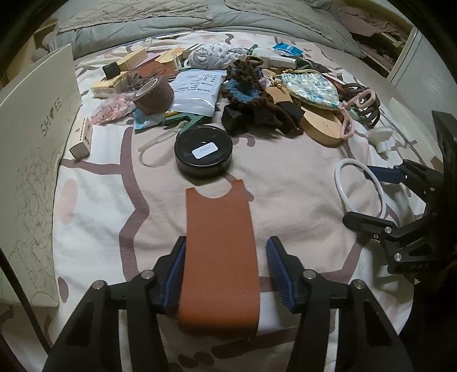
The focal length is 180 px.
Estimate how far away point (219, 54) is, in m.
0.184
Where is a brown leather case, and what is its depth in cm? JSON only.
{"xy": [219, 302], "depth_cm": 8.3}
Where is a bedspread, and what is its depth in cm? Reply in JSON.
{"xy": [119, 207], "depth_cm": 11.7}
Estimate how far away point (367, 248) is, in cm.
11.7
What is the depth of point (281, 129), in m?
0.168
